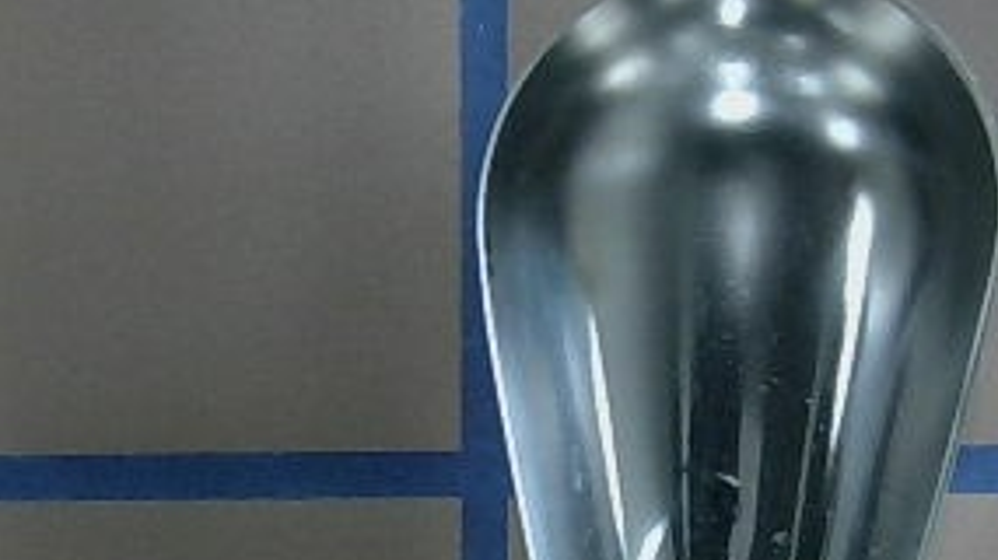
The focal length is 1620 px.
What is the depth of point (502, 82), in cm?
34.4
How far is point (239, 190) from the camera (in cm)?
34.7
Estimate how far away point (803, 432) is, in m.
0.312
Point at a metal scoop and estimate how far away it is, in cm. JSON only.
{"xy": [733, 330], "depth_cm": 31.0}
